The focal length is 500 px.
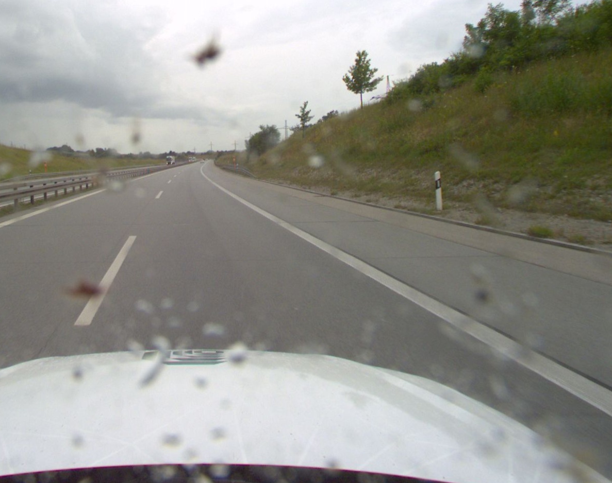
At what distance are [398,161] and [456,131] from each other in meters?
2.85

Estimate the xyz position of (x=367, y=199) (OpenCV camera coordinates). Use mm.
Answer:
(1987, -1557, 19165)

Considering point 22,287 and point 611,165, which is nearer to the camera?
point 22,287

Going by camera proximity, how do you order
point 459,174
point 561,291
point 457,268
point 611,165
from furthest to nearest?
point 459,174, point 611,165, point 457,268, point 561,291

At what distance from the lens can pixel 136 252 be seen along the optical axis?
26.9ft

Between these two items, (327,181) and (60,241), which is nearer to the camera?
(60,241)

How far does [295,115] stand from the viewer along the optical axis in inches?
2528

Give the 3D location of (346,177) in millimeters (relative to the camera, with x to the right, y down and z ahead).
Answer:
(1830, -3399, 27568)

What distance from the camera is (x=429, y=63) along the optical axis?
135ft

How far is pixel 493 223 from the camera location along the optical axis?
12563 millimetres

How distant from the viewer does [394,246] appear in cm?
971

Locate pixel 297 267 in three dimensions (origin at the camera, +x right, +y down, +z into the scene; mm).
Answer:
(-203, 352, 7458)

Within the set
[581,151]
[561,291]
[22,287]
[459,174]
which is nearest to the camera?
[22,287]

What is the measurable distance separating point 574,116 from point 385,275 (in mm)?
12724

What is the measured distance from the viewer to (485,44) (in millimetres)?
31566

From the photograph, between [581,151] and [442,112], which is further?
[442,112]

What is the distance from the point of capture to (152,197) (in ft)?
70.2

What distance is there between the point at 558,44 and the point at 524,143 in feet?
40.6

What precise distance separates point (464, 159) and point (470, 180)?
2.51m

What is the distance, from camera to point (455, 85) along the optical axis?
112ft

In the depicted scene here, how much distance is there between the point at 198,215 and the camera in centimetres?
1441

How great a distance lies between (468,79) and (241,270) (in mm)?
30198

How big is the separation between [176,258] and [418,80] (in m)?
35.3
